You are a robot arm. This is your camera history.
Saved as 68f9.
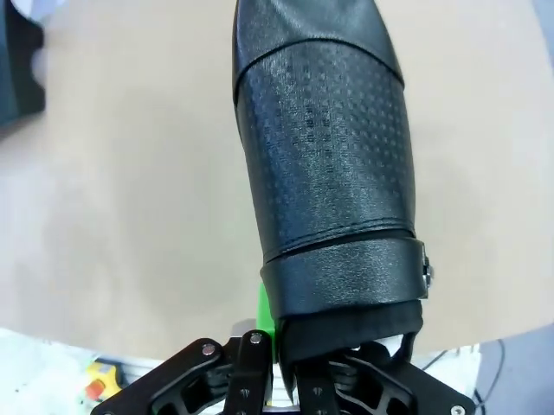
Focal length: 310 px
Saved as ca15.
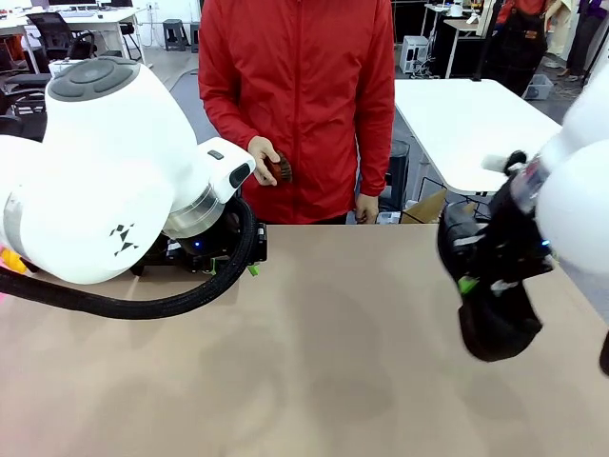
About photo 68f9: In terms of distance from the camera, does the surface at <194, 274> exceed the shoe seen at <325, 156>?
yes
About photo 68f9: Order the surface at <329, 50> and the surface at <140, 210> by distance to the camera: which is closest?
the surface at <329, 50>
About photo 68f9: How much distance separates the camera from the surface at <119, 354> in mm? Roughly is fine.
roughly 423 millimetres
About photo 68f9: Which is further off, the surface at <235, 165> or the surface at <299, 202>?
the surface at <235, 165>
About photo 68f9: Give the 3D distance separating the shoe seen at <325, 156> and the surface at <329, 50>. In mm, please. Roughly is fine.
roughly 39 millimetres
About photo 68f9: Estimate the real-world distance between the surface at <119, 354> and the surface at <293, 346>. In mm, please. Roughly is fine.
roughly 454 millimetres
